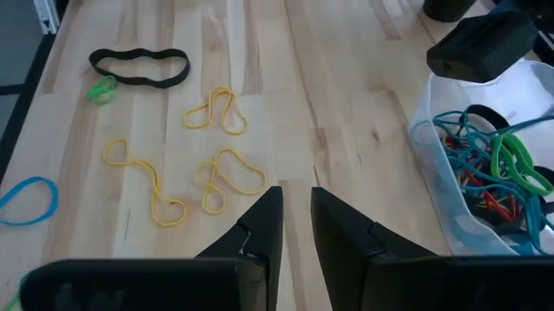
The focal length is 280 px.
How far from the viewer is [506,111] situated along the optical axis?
1.194 ft

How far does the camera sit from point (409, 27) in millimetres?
445

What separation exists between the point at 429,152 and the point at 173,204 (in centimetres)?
28.9

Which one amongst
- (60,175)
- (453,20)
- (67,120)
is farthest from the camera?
(453,20)

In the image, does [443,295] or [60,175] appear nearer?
[443,295]

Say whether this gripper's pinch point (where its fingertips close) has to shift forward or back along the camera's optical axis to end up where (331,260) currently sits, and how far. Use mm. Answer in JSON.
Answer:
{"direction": "back", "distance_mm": 27}

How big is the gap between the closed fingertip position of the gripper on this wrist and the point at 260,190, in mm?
209

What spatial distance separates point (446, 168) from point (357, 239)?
0.26 metres

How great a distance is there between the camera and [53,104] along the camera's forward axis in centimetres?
37.8

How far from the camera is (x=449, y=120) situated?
1.159ft

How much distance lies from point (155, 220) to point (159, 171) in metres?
0.06

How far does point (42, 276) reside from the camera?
34mm

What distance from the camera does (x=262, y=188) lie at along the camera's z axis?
316 millimetres

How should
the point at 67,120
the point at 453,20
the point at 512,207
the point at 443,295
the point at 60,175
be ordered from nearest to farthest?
the point at 443,295, the point at 512,207, the point at 60,175, the point at 67,120, the point at 453,20

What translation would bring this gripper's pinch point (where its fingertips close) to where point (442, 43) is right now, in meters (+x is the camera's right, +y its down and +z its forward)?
(0.101, -0.092, 0.077)

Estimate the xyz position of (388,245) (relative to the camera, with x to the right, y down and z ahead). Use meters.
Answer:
(0.025, 0.021, 0.063)

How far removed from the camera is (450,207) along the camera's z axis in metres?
0.28

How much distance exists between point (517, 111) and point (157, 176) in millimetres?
460

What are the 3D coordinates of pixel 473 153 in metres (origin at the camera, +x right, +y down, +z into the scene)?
(0.214, 0.000, 0.300)

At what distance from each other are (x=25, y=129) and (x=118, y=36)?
0.622ft

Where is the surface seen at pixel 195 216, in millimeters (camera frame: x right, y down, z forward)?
(-86, 67, 302)

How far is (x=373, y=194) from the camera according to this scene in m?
0.31

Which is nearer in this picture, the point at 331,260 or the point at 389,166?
the point at 331,260

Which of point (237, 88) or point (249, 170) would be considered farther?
point (237, 88)

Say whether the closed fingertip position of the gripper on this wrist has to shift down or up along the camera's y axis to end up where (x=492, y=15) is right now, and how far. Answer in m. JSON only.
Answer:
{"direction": "up", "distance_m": 0.103}

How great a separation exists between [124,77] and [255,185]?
249mm

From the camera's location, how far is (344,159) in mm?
333
